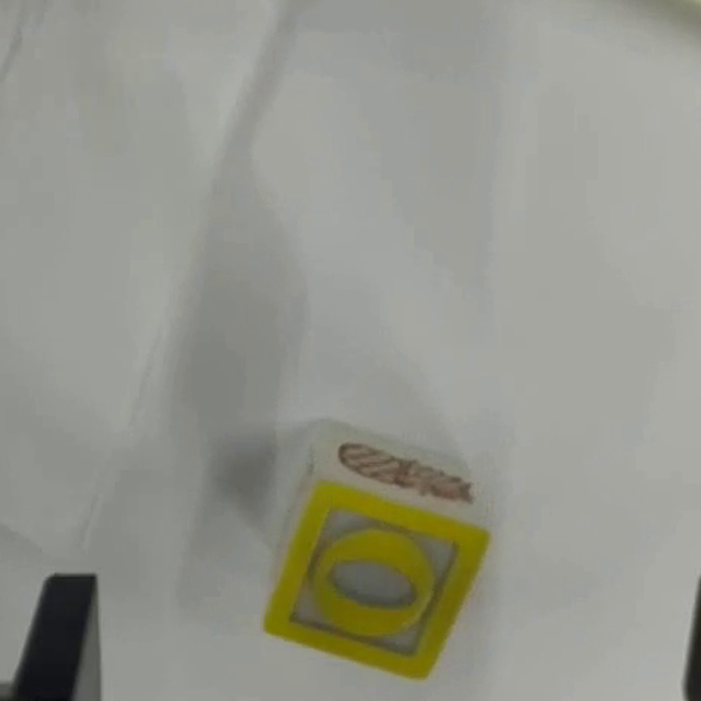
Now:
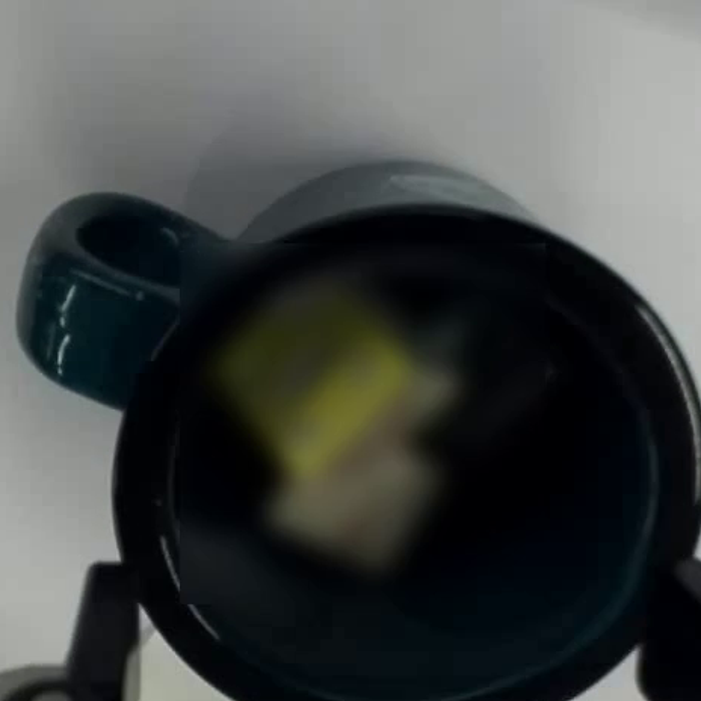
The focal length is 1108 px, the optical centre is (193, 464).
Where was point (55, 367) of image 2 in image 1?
moved
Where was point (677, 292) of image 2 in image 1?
out of view
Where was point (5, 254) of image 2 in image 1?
out of view
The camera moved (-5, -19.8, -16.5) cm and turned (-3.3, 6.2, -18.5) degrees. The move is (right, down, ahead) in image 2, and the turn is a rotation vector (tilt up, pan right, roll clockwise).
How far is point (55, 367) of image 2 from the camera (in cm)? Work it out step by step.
Match in image 1: it moved, so can't triangulate
Estimated depth ≈ 20.8 cm
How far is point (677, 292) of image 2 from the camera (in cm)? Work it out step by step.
Match in image 1: out of view, so can't triangulate
Estimated depth ≈ 26.6 cm
